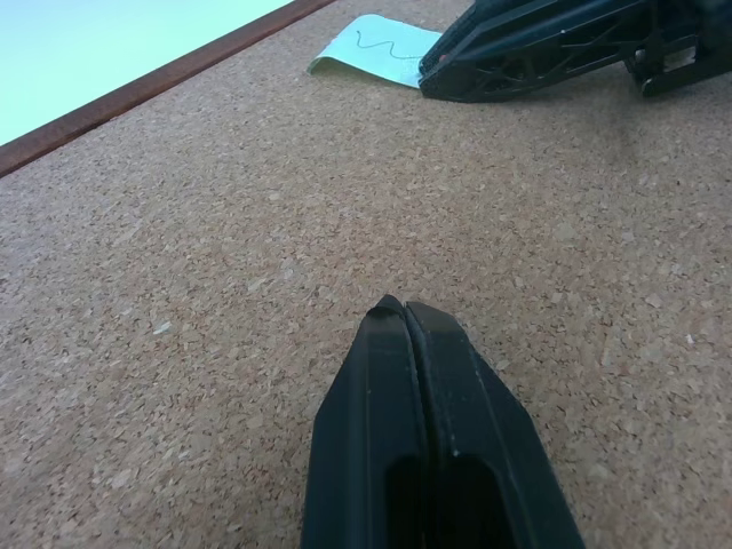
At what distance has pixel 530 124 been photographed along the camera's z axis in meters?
0.157

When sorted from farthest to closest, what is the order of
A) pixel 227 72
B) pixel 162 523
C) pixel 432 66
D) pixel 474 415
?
1. pixel 227 72
2. pixel 432 66
3. pixel 162 523
4. pixel 474 415

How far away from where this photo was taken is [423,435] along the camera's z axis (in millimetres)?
61

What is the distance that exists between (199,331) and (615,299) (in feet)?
0.334

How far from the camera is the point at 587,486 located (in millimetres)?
82

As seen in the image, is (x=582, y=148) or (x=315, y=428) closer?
(x=315, y=428)

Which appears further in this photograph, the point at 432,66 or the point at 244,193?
the point at 432,66

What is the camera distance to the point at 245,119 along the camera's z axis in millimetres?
175

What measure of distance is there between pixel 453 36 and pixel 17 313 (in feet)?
0.551

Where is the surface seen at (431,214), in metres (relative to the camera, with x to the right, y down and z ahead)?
(0.019, -0.018, 0.131)

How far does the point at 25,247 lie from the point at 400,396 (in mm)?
133

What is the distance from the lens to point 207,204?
5.60 inches

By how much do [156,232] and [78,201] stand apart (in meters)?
0.037

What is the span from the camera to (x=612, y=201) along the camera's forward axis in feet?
0.424

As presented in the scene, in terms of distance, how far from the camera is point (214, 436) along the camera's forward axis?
3.66 inches

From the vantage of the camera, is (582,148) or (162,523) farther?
(582,148)

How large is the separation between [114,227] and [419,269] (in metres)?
0.095

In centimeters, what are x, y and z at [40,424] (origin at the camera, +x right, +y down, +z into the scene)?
(-7.2, 3.2, 9.7)

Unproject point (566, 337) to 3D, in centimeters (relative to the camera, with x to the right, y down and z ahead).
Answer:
(4.5, 1.4, 10.2)

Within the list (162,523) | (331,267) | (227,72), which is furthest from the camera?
(227,72)

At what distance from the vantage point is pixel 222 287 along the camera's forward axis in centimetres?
11.9

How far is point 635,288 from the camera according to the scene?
109mm

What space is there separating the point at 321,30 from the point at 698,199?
18.7 centimetres
